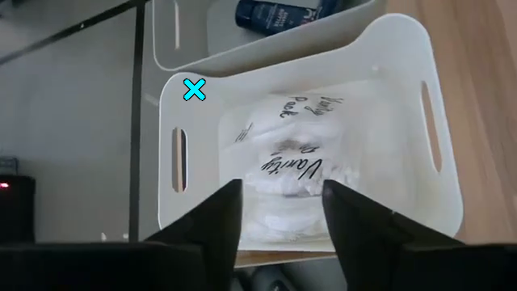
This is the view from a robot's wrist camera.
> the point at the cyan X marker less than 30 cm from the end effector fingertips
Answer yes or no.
Yes
